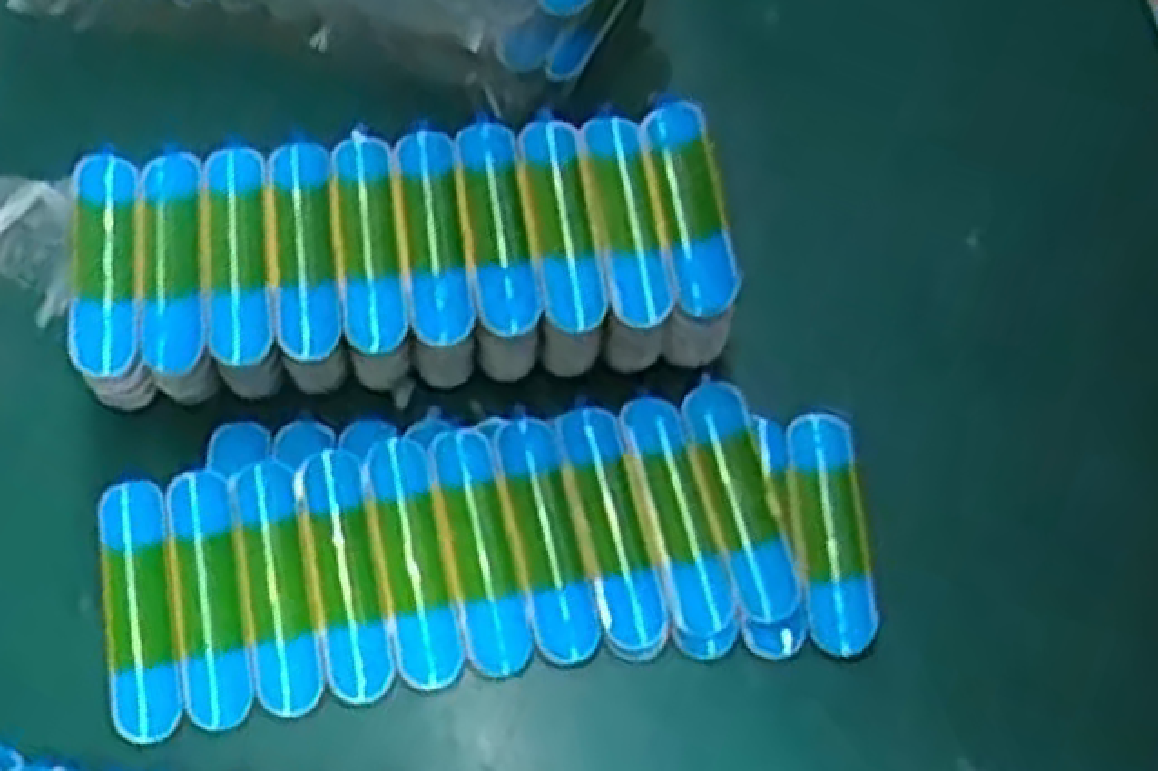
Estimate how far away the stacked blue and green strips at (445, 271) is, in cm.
35.7
